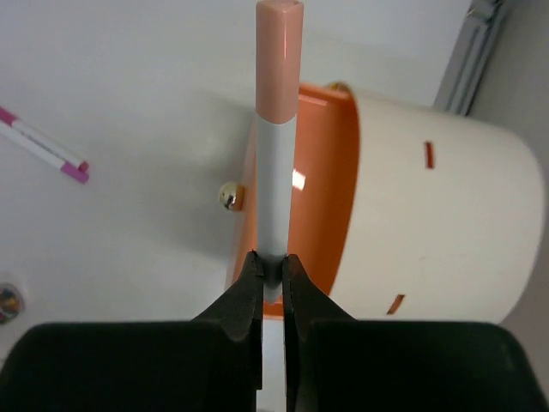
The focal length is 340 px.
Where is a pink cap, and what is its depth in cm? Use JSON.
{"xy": [279, 17], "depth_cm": 8.6}
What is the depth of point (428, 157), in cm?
24.2
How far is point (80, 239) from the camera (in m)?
0.432
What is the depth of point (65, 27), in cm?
39.9
